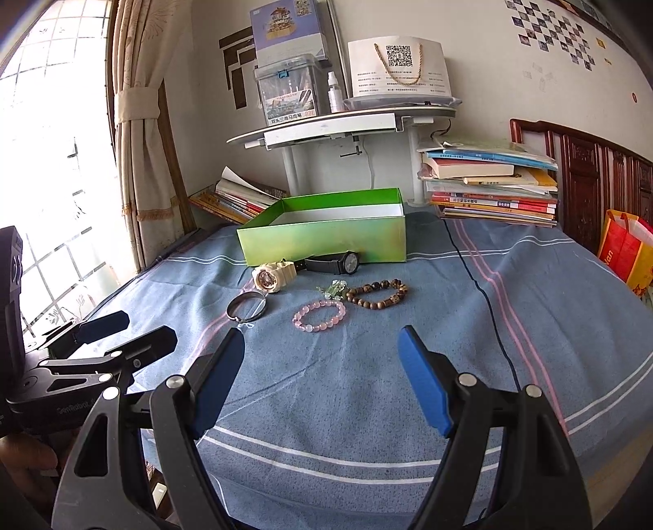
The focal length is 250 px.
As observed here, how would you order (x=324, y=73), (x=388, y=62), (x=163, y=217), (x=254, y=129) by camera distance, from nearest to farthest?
(x=388, y=62) < (x=324, y=73) < (x=163, y=217) < (x=254, y=129)

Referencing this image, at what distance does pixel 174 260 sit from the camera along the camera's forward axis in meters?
0.547

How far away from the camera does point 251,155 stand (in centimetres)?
73.0

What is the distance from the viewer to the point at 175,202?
22.99 inches

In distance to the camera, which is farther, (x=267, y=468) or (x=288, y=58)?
(x=288, y=58)

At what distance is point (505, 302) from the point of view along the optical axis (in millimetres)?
236

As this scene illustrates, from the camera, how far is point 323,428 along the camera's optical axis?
0.162m

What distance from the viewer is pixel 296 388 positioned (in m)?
0.201

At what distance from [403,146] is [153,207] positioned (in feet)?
2.232

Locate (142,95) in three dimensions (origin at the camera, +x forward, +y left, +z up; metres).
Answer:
(0.382, 0.437, 0.410)

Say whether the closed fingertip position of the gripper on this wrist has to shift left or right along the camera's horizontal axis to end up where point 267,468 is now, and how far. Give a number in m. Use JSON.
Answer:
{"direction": "left", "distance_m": 0.041}

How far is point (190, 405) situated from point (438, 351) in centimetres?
21.1

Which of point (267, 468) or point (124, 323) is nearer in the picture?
point (267, 468)

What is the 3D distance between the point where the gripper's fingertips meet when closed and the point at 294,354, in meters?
0.126

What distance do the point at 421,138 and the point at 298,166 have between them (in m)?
0.354

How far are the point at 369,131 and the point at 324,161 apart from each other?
31.0 cm

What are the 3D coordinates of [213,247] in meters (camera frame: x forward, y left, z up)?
(0.567, 0.263, 0.043)

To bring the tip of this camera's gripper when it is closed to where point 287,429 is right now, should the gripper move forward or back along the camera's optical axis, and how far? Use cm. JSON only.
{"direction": "forward", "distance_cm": 3.5}

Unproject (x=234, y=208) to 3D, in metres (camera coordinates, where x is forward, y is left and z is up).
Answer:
(0.662, 0.246, 0.157)

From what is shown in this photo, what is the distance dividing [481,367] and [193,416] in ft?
0.718

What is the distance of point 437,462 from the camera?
0.385ft

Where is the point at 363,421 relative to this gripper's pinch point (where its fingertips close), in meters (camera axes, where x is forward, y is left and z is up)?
(0.034, -0.030, -0.083)

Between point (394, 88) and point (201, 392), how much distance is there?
0.628 metres

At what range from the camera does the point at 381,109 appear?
36.7cm

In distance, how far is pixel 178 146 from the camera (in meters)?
0.595

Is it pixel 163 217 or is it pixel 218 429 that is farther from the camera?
pixel 163 217

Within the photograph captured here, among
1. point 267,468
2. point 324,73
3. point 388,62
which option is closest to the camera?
point 267,468
